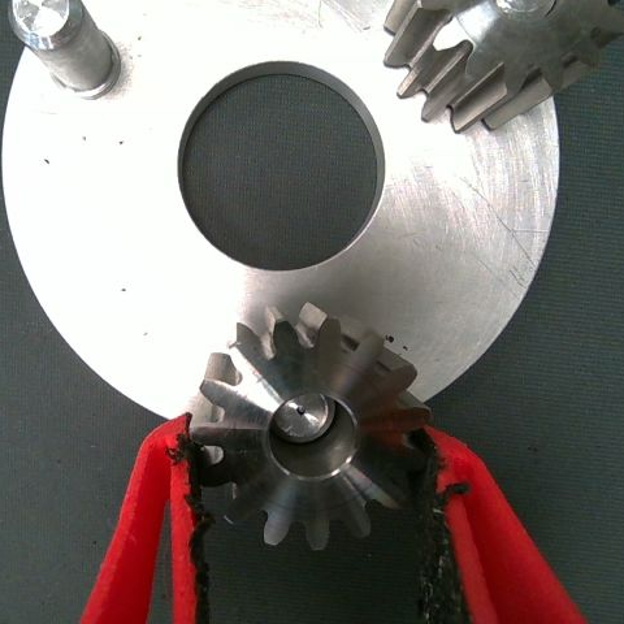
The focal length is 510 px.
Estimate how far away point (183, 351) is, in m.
0.12
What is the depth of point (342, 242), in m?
0.13
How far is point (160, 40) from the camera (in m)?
0.12
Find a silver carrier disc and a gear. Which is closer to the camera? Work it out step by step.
Silver carrier disc: at (144, 298), depth: about 12.4 cm
Gear: at (488, 59), depth: about 9.4 cm
Comparison: 9.4 < 12.4
Closer: gear
